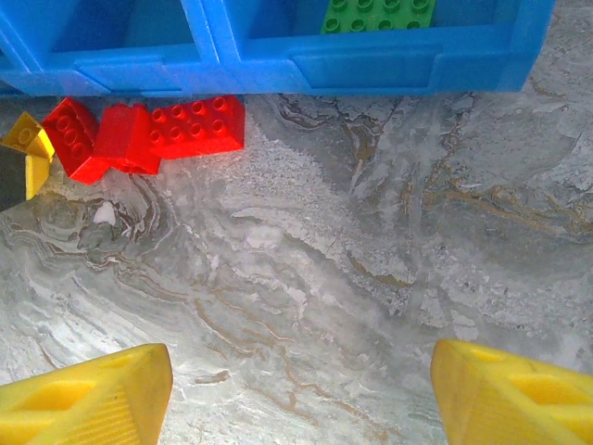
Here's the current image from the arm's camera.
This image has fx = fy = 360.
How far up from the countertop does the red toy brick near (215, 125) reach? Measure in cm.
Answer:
2.4
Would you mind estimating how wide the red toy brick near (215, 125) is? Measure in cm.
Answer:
3.5
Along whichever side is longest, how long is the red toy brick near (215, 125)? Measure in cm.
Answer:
6.5
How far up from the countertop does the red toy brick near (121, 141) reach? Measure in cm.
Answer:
3.2
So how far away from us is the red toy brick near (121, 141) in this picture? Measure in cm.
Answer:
24.1
